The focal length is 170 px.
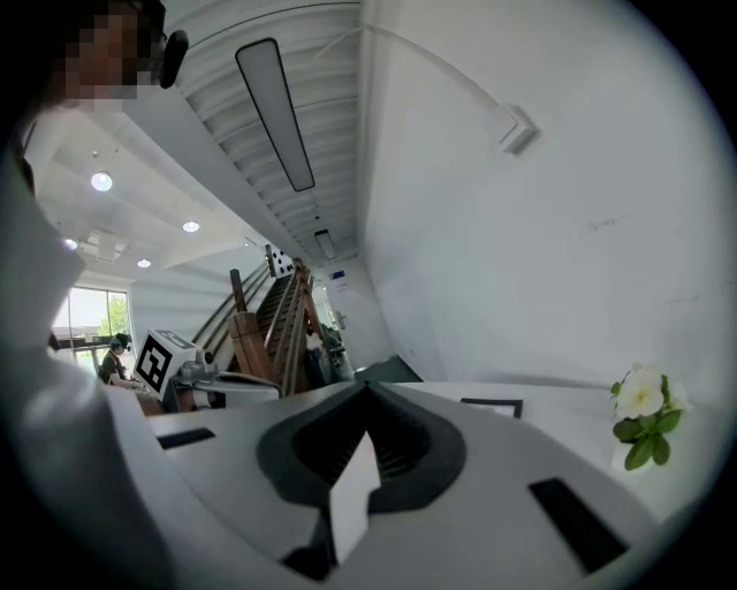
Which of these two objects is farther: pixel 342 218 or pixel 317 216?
pixel 342 218

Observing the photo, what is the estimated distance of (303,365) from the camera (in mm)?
2218

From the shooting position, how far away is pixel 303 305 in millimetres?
2995

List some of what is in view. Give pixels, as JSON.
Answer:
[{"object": "staircase", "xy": [271, 318]}]

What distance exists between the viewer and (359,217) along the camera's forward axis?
8.075 feet

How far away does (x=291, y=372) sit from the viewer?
1.78 meters

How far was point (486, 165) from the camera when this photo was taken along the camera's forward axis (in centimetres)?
36.4

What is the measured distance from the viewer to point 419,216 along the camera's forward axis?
85.1cm

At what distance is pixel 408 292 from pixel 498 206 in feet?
3.55

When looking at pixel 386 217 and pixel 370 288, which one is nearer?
pixel 386 217

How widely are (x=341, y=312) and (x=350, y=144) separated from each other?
8.368ft

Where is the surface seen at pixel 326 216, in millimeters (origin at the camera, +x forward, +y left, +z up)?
(2598, 711, 1261)

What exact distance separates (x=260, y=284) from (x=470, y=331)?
15.933 feet

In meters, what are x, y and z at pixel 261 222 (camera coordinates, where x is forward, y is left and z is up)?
(1.838, 1.335, 0.880)

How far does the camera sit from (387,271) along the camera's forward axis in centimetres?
193.0

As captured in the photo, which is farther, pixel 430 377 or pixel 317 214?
pixel 317 214

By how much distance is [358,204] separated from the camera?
2256 mm

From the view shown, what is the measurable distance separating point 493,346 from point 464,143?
71.6 cm
